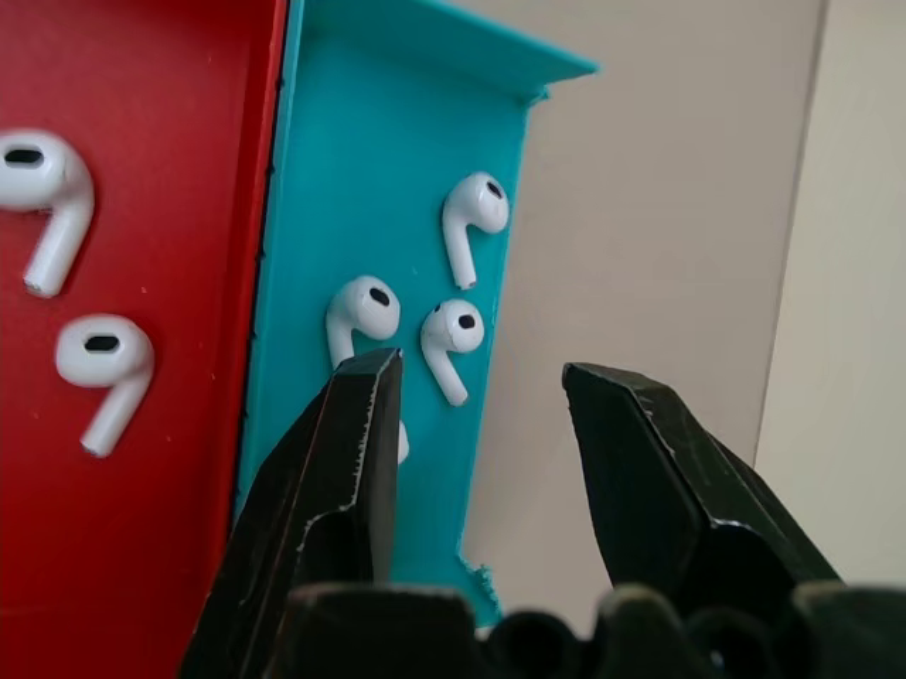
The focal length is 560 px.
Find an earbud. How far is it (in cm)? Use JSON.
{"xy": [102, 350], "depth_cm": 11.8}
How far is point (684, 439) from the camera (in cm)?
7.1
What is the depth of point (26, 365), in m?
0.119
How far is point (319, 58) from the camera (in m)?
0.141
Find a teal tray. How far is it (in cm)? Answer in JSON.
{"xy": [406, 95], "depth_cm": 15.6}
